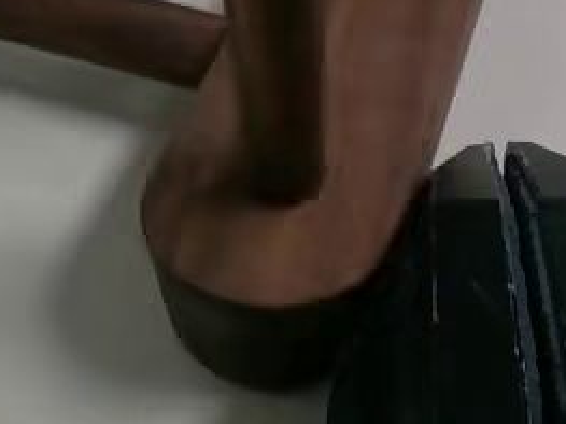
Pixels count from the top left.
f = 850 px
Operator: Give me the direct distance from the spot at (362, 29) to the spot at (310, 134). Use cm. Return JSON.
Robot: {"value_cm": 2.2}
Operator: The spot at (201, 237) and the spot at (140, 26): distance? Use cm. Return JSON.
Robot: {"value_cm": 3.4}
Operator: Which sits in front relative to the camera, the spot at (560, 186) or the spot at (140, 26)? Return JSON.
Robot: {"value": "spot at (560, 186)"}
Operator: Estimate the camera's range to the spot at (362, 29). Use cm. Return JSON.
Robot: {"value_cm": 9.5}
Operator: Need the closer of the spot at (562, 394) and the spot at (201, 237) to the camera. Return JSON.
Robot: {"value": "spot at (562, 394)"}
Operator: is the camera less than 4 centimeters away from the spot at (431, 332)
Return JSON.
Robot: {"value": false}
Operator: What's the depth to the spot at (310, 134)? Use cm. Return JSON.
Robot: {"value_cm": 7.8}
